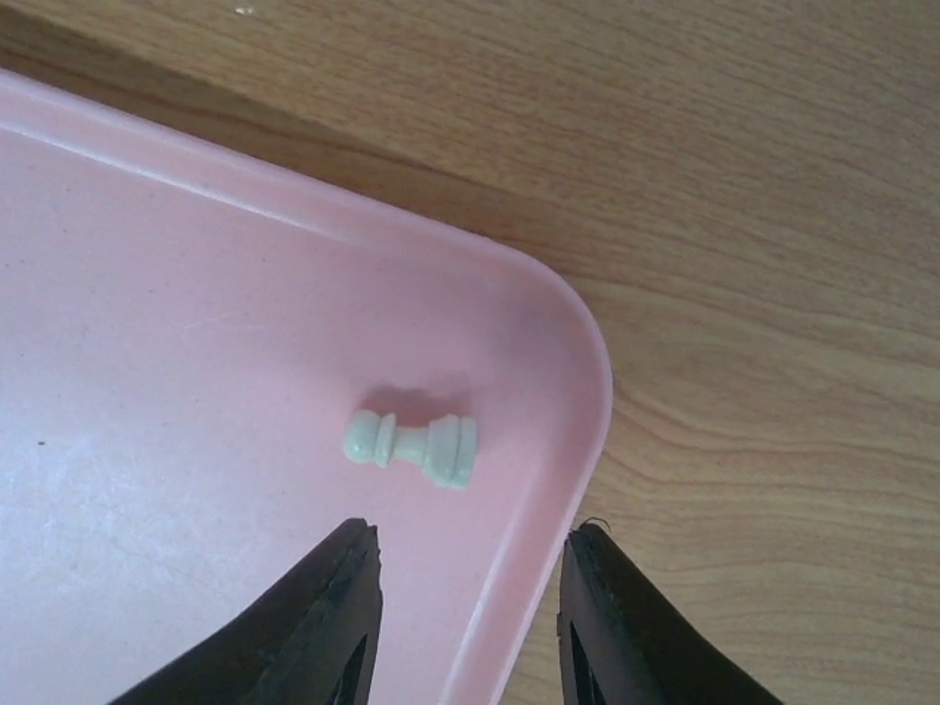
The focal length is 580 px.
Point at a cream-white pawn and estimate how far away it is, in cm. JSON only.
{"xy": [442, 447], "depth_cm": 12.8}
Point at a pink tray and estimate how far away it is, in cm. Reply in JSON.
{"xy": [207, 304], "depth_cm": 11.7}
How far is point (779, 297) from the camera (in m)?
0.141
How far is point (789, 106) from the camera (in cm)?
13.0
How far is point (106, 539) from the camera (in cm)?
12.5
